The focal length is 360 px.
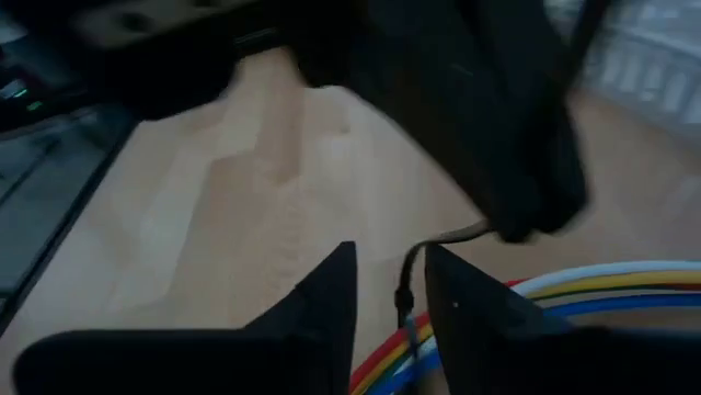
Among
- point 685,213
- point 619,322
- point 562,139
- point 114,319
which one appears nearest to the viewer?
point 562,139

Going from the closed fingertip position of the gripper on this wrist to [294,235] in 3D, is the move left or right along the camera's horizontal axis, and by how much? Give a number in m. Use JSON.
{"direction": "left", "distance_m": 0.047}

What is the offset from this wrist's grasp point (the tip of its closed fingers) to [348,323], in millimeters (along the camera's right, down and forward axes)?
(-11, 10, -26)

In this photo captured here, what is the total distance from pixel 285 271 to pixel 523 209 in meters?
0.168

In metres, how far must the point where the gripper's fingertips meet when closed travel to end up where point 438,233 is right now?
0.103

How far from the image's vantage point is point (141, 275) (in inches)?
9.54

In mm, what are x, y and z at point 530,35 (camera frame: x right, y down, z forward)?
(33, -30, 66)

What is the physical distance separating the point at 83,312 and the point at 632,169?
0.349 m

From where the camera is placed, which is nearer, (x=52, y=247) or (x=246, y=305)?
(x=246, y=305)

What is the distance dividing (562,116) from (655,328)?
137mm

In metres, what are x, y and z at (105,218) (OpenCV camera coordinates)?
(-0.210, 0.017, 0.303)

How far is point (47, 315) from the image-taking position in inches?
9.39

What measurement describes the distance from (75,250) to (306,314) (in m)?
0.306

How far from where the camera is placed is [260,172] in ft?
0.955

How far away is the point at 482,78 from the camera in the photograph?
0.068 m

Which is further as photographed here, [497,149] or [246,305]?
[246,305]

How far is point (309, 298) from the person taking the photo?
7.0 centimetres

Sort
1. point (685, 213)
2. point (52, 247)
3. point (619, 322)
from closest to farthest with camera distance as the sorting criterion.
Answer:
point (619, 322)
point (685, 213)
point (52, 247)

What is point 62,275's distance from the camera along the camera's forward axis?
10.36 inches

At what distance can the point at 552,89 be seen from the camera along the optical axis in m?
0.062

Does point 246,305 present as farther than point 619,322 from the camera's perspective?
Yes

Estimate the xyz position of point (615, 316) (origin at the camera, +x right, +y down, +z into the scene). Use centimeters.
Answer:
(10.9, 4.8, 14.5)

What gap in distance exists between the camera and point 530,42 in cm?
6.6

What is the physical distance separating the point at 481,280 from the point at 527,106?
0.122ft

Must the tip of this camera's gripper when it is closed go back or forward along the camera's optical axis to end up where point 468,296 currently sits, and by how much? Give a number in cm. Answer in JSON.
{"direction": "back", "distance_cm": 3.8}

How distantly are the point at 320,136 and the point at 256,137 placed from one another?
68 millimetres

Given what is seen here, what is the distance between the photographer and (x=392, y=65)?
0.080 m
